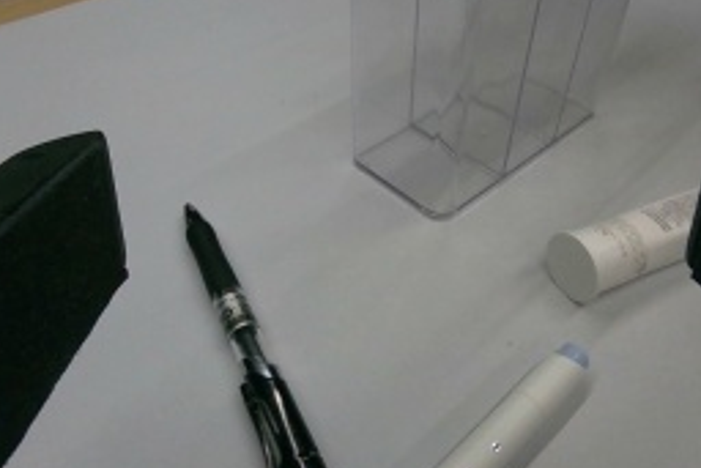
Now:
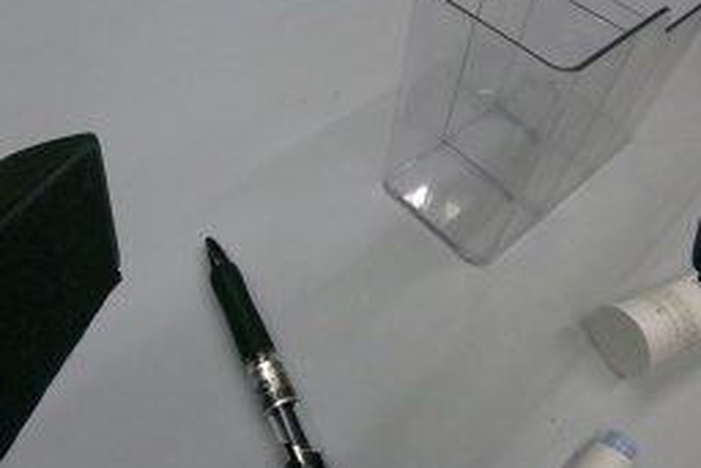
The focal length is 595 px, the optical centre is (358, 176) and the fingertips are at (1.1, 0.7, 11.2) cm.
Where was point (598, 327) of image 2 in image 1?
[554, 262]
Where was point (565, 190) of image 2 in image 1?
[526, 156]
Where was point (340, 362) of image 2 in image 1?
[305, 301]
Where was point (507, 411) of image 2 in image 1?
[465, 337]
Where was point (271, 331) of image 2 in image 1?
[239, 274]
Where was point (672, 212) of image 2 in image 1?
[632, 171]
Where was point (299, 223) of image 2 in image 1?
[274, 194]
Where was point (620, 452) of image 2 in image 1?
[571, 360]
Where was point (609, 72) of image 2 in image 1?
[521, 9]
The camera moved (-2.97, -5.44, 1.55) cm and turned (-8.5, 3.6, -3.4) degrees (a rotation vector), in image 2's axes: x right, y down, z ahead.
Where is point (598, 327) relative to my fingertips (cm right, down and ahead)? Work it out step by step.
Match in image 1: (554, 262)
Lens distortion: small
Without the rotation = (554, 262) rotated by (8.5, -3.6, 3.4) degrees = (509, 182)
Disparity in y = 182 - 327 = -145 px
Pixels from centre = 182 - 176 = 6 px
Depth = (focal length × move down - pixels from centre × move ahead) / disparity = (595 × (-5.44) - 6 × 1.55) / (-145) = (-3236.8 - 9.3) / (-145) = -3246.1 / (-145) = 22.4 cm
Right of the camera = (x - centre x) × depth / focal length = (598 - 358) × 22.4 / 595 = 9.0 cm
Down from the camera = (y - centre y) × depth / focal length = (327 - 176) × 22.4 / 595 = 5.7 cm
Offset = (right, down, depth) - fingertips = (9.0, 5.7, 22.4) - (1.1, 0.7, 11.2) = (7.9, 5.0, 11.2) cm
Between the fingers? no
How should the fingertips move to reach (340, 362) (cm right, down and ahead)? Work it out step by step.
Match in image 1: (305, 301)
Lens distortion: small
Without the rotation = (305, 301) rotated by (8.5, -3.6, 3.4) degrees = (264, 207)
Disparity in y = 207 - 362 = -155 px
Pixels from centre = 207 - 176 = 31 px
Depth = (focal length × move down - pixels from centre × move ahead) / disparity = (595 × (-5.44) - 31 × 1.55) / (-155) = (-3236.8 - 48.05) / (-155) = -3284.85 / (-155) = 21.2 cm
Right of the camera = (x - centre x) × depth / focal length = (340 - 358) × 21.2 / 595 = -0.6 cm
Down from the camera = (y - centre y) × depth / focal length = (362 - 176) × 21.2 / 595 = 6.6 cm
Offset = (right, down, depth) - fingertips = (-0.6, 6.6, 21.2) - (1.1, 0.7, 11.2) = (-1.7, 5.9, 10.0) cm
Between the fingers? no
